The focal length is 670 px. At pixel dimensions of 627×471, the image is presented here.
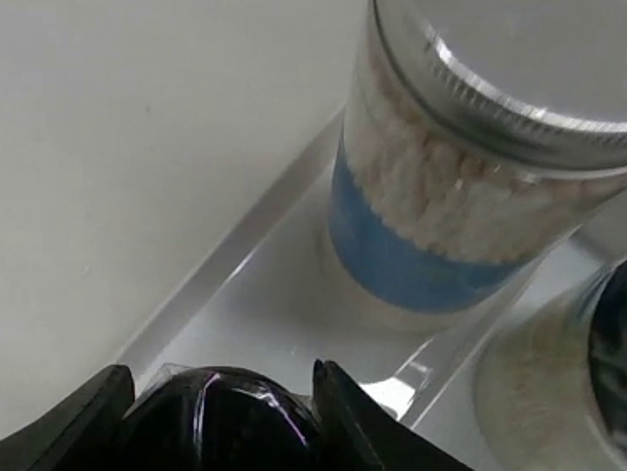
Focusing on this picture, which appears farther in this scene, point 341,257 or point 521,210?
point 341,257

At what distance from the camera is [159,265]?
23.9 centimetres

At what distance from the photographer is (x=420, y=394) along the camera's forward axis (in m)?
0.224

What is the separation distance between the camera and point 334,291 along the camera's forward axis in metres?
0.231

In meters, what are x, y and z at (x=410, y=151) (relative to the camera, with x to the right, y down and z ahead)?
(0.016, -0.014, 0.119)

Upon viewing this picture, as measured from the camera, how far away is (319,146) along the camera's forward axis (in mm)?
257

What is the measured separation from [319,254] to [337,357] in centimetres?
3.7

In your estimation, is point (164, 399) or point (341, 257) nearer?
point (164, 399)

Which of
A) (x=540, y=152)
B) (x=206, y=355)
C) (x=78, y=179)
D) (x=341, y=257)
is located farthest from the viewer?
(x=78, y=179)

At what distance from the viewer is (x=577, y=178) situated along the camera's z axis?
0.103 m

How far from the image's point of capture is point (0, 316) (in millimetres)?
229

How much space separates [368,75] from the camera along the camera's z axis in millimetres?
122

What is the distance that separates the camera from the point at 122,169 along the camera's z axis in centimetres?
25.0

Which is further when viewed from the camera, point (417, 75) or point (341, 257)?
point (341, 257)

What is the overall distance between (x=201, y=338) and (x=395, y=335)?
0.218 ft

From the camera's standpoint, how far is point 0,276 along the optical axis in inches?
9.22

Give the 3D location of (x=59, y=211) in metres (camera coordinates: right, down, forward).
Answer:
(-0.095, -0.009, 0.243)

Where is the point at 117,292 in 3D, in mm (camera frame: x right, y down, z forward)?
(-71, 21, 234)

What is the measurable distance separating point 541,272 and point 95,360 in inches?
6.26

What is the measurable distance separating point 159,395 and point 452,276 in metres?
0.073

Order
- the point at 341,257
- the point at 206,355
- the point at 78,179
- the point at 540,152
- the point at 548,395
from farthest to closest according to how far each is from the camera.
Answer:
the point at 78,179 > the point at 206,355 > the point at 341,257 > the point at 548,395 > the point at 540,152

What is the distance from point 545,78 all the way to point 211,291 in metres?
0.162
